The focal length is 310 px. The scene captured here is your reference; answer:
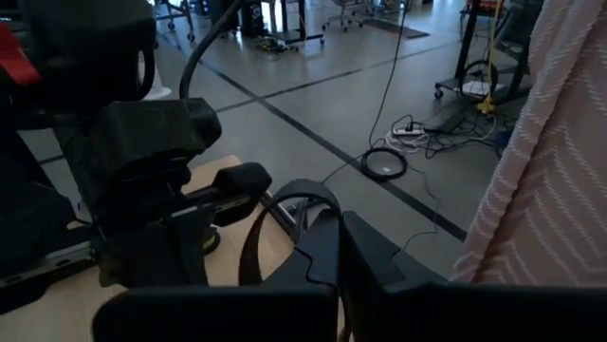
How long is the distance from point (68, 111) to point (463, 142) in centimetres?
237.5

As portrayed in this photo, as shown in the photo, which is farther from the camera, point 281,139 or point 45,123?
point 281,139

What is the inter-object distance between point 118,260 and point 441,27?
562.5cm

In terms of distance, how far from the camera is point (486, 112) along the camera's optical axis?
224.1cm

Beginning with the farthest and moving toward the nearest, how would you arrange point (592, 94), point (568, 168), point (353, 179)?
point (353, 179)
point (568, 168)
point (592, 94)

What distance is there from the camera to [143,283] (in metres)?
0.193

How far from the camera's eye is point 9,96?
0.192 m

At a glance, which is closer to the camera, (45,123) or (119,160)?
(119,160)

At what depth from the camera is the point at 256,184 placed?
24.8cm

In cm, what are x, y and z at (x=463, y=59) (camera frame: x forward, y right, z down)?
(274.0, 140.5, -100.9)

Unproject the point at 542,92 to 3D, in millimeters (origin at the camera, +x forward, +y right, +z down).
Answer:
(669, 517, -174)

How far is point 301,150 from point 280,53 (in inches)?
98.46

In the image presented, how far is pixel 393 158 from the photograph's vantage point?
2075 mm

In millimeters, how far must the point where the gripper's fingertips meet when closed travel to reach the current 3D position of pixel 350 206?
1633

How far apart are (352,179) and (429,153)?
0.619 meters

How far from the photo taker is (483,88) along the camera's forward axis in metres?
2.495

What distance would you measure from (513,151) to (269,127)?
1967mm

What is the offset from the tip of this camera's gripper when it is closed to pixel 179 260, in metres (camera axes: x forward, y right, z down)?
(0.086, -0.091, 0.038)

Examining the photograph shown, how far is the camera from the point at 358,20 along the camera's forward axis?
5094 mm

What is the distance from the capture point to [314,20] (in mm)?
4714

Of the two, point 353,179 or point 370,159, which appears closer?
point 353,179

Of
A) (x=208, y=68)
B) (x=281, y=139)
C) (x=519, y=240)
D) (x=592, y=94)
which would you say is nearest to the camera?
(x=592, y=94)

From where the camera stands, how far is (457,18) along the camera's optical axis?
519.7 centimetres

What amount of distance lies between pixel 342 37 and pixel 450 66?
5.733ft

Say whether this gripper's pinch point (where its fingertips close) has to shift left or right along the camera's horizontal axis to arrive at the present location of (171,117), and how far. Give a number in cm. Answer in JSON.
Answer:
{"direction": "left", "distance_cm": 8.9}

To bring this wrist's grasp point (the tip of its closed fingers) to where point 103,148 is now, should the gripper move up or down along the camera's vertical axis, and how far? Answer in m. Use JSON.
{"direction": "up", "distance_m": 0.031}

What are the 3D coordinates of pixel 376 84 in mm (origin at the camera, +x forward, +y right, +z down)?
(3170, 717, -905)
